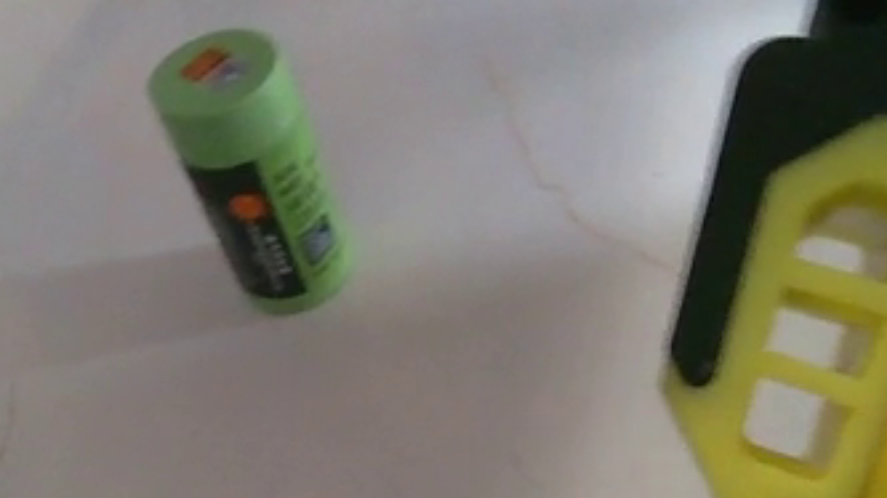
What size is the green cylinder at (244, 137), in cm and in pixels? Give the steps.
Actual size ≈ 11.4 cm
Endpoints: (197, 39), (323, 300)
Size in pixels = √((323 − 197)² + (300 − 39)²) = 290 px
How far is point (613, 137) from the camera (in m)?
0.462
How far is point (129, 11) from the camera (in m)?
0.614
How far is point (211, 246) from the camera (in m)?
0.473
